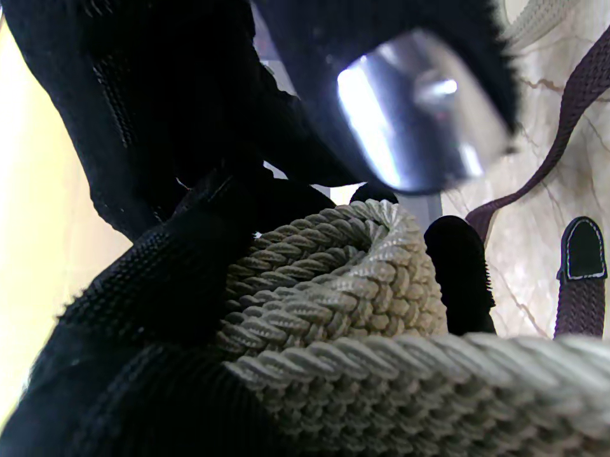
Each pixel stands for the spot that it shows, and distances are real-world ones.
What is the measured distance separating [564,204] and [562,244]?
3.2 centimetres

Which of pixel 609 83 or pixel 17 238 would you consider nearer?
pixel 609 83

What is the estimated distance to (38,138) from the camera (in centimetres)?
44.3

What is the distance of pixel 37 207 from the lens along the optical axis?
16.39 inches

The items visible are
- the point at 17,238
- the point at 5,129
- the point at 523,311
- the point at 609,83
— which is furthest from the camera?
the point at 5,129

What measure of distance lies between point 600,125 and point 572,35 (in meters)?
0.071

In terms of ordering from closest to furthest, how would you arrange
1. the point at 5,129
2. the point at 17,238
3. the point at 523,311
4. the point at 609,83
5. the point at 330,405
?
1. the point at 330,405
2. the point at 609,83
3. the point at 523,311
4. the point at 17,238
5. the point at 5,129

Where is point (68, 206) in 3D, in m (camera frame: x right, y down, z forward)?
(-0.296, -0.027, 0.420)

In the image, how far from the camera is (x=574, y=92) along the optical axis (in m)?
0.217

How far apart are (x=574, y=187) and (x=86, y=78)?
29.1 cm

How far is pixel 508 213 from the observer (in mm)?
330

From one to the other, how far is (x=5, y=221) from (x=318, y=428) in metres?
0.514

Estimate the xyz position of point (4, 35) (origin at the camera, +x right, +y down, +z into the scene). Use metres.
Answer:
(-0.437, -0.281, 0.487)

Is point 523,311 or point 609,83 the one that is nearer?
point 609,83

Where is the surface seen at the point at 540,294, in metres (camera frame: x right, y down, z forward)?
(0.188, 0.053, 0.285)

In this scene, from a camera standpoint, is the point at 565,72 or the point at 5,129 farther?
the point at 5,129

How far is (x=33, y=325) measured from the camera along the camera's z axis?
378 millimetres

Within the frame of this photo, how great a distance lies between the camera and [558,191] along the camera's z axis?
26.4 centimetres

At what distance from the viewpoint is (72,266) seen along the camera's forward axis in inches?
15.75

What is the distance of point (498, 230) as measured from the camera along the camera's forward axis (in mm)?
345

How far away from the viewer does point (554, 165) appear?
0.257 metres

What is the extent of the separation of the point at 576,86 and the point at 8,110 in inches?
24.22
